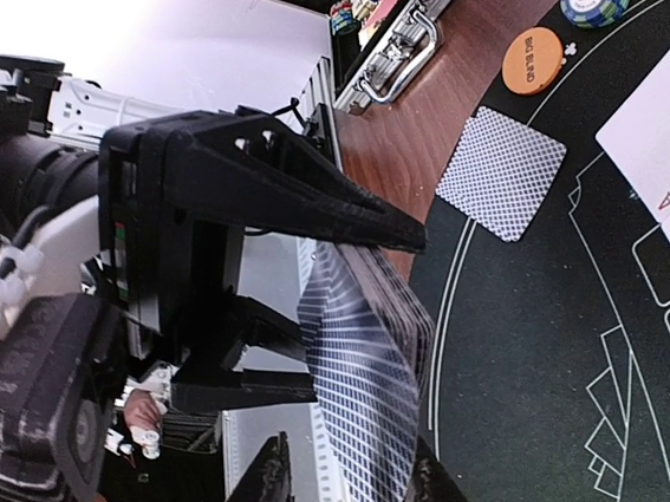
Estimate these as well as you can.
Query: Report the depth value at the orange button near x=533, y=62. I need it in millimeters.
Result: Approx. 210 millimeters
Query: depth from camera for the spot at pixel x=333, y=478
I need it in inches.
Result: Approx. 13.3 inches
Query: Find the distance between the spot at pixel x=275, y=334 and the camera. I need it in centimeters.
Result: Approx. 17.5 centimeters
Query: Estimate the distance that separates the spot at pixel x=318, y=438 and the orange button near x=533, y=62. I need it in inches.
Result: Approx. 15.1 inches
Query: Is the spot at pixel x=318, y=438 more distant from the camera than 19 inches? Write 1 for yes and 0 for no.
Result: 0
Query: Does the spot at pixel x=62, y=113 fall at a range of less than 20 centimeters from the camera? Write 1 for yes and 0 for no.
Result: 0
